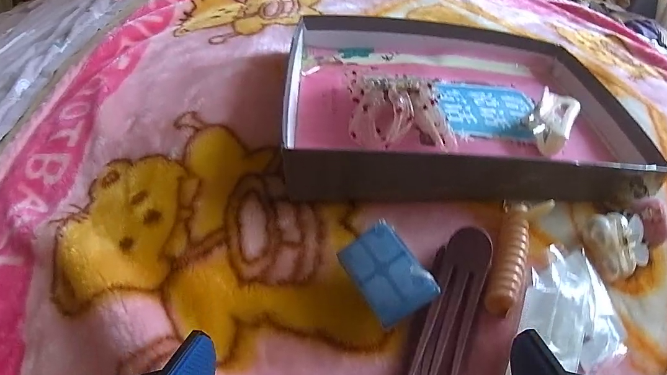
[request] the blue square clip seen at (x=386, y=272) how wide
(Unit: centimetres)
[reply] 3.0 cm, roughly.
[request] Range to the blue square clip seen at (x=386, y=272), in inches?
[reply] That's 6.9 in.
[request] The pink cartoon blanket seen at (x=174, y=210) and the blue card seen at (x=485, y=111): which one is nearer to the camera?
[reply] The pink cartoon blanket, I think.
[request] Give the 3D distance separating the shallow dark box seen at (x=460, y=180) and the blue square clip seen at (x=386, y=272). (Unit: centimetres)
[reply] It comes to 8.4 cm.
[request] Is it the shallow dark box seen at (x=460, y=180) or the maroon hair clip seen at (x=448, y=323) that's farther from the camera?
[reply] The shallow dark box sits farther back.
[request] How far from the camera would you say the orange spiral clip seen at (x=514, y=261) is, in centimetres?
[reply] Somewhere near 19.5 cm.
